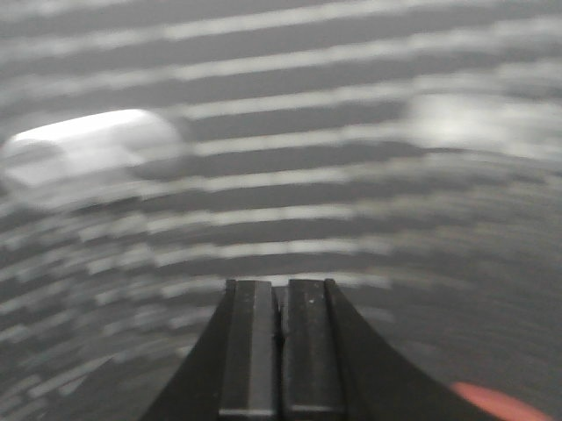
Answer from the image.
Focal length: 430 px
Farther one, the point at (416, 342) or the point at (79, 392)?
The point at (79, 392)
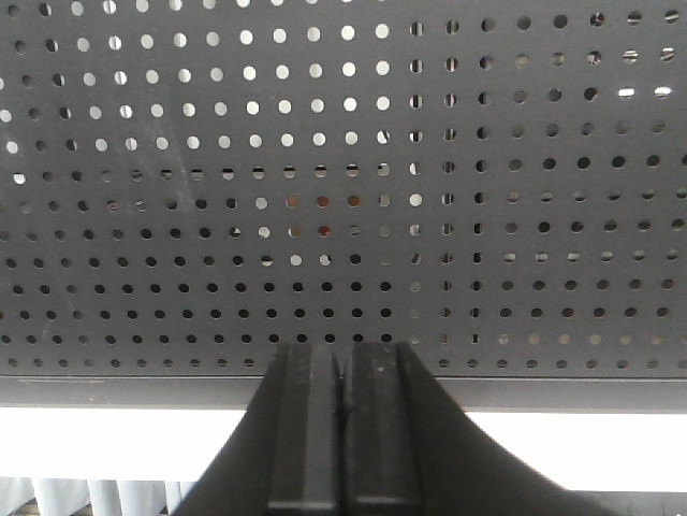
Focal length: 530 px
Farther one, the point at (219, 444) or the point at (345, 173)?
The point at (219, 444)
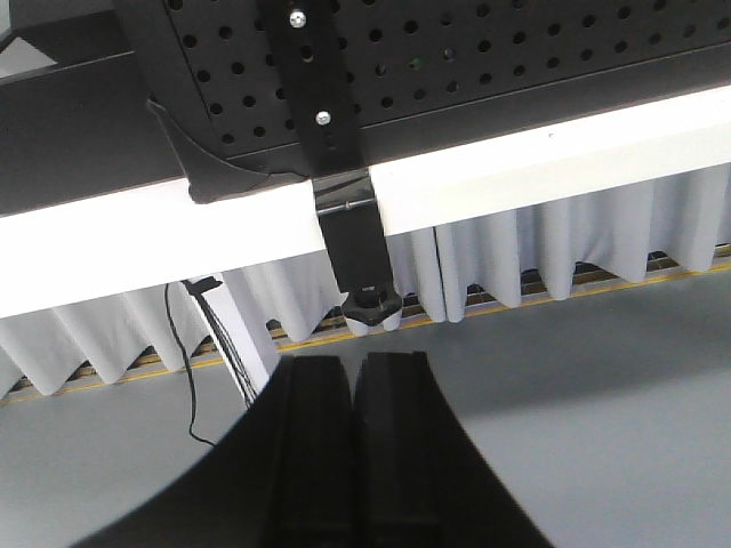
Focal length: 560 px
Farther one, the point at (690, 314) or the point at (303, 381)?
The point at (690, 314)
